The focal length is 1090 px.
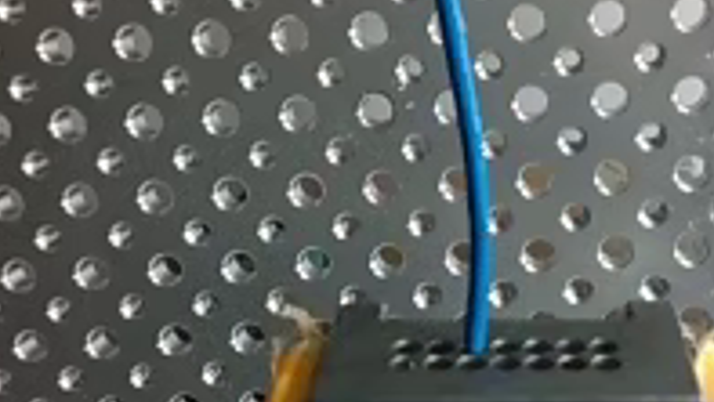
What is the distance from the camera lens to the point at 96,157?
29.6cm

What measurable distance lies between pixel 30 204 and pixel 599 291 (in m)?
0.15

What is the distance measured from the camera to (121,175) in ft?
0.97

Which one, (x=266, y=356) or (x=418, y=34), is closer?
(x=418, y=34)

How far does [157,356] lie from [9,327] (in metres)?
0.04

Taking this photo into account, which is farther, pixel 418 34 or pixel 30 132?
pixel 30 132

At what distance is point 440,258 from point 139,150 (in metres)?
0.08

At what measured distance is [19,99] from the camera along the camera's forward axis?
29.5 cm

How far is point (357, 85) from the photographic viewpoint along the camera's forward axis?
0.28m

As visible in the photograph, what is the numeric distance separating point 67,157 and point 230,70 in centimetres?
5.0

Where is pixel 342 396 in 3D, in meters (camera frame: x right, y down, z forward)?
(-0.002, 0.021, 0.118)

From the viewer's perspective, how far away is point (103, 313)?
1.003 feet

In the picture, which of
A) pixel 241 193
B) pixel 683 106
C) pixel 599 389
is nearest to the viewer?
pixel 599 389

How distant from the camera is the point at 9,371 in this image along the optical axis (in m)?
0.32

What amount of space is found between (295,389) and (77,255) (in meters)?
0.19

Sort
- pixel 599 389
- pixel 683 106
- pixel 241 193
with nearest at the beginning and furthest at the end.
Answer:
pixel 599 389 < pixel 683 106 < pixel 241 193

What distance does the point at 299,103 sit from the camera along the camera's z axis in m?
0.28

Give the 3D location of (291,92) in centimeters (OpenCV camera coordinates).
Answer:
(-1.6, -2.8, 28.3)

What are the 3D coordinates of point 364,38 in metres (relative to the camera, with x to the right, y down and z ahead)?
(0.002, -0.041, 0.278)

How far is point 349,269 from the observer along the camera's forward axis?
0.956 feet

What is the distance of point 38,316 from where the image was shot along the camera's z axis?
309 mm

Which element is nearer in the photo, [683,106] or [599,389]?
[599,389]

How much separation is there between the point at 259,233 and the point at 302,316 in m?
0.03
